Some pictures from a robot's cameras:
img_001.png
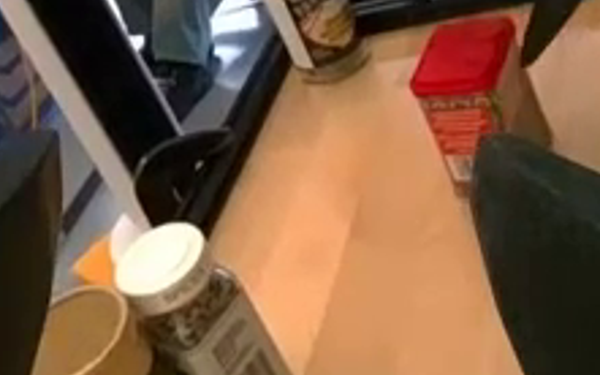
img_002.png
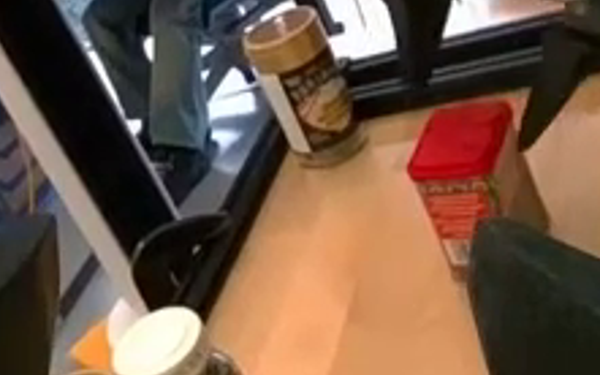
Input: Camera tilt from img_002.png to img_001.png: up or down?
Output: Down
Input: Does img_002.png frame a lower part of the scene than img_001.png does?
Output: No
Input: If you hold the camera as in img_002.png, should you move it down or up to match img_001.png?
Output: Down
